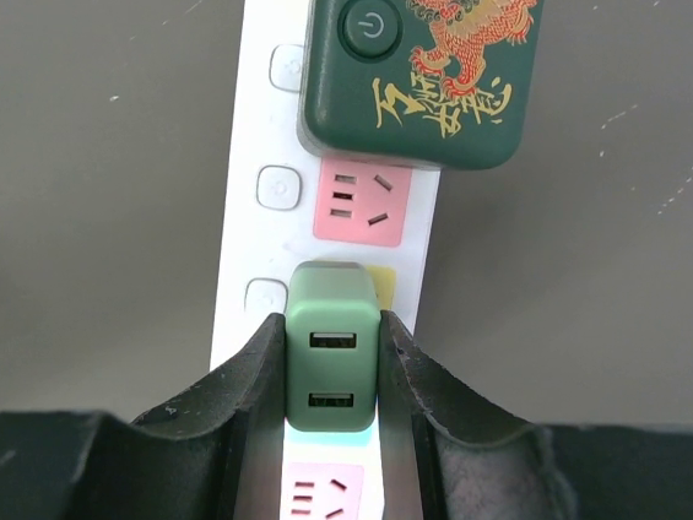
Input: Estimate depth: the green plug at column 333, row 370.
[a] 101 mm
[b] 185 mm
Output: [a] 101 mm
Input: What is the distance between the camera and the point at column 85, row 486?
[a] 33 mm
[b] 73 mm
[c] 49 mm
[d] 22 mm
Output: [a] 33 mm
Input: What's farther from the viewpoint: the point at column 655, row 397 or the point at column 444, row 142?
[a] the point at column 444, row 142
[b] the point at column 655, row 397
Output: [b] the point at column 655, row 397
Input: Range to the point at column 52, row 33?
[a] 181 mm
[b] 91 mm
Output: [a] 181 mm
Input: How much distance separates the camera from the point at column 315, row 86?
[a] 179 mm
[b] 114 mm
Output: [b] 114 mm
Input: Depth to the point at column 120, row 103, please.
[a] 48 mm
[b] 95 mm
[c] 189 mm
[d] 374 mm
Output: [c] 189 mm
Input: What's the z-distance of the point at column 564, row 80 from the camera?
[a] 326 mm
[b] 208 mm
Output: [b] 208 mm
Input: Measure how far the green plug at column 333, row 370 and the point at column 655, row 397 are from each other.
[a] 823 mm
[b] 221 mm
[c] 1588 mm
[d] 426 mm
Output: [b] 221 mm
